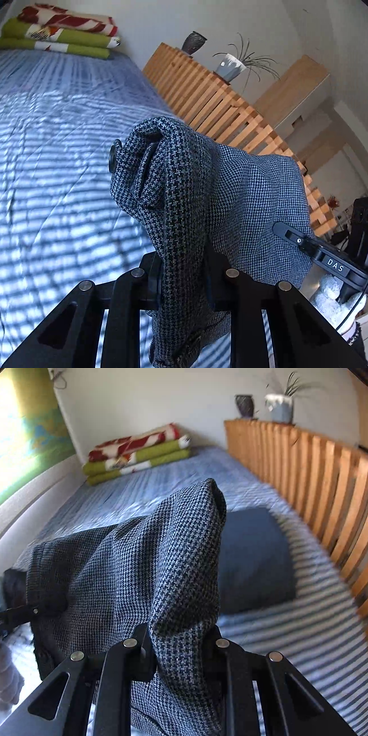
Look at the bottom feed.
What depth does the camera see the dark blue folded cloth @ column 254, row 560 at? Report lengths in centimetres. 32.5 centimetres
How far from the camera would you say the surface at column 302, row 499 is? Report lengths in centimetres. 45.4 centimetres
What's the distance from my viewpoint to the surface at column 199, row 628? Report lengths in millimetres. 77 millimetres
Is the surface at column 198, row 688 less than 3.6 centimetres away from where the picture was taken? no
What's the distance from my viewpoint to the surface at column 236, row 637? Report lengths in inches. 10.6 inches
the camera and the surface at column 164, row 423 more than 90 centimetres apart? yes
